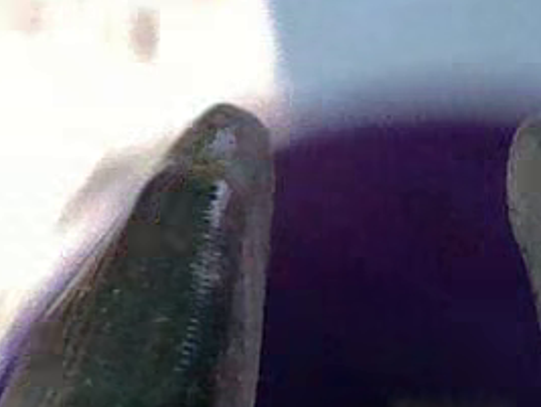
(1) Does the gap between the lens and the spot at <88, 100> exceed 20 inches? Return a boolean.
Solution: True
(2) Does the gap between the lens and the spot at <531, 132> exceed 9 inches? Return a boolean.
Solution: False
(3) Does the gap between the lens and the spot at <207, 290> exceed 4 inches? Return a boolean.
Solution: False
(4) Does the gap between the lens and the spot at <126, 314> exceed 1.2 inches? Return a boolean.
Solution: True
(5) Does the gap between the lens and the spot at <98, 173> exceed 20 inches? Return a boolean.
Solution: True
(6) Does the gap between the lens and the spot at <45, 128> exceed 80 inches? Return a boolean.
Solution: False
